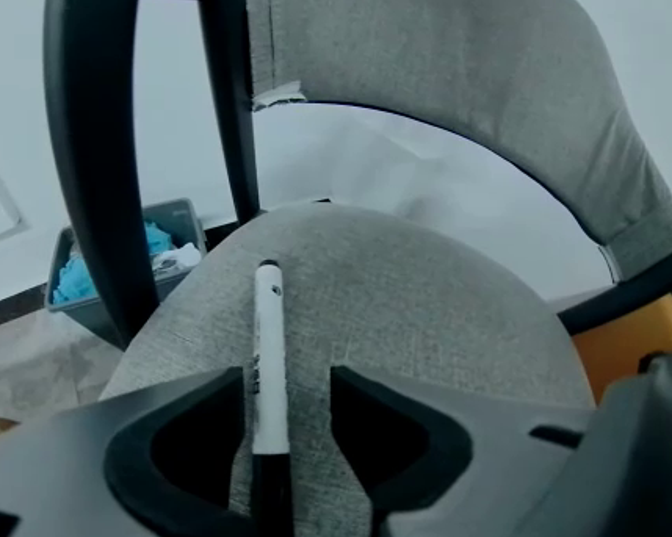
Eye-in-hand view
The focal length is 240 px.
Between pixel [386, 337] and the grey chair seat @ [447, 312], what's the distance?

approximately 2.6 inches

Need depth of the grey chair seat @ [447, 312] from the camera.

approximately 7.4 inches

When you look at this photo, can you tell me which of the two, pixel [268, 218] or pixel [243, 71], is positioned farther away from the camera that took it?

pixel [268, 218]

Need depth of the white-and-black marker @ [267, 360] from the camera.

approximately 4.3 inches

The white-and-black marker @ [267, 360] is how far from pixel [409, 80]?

approximately 11.8 inches

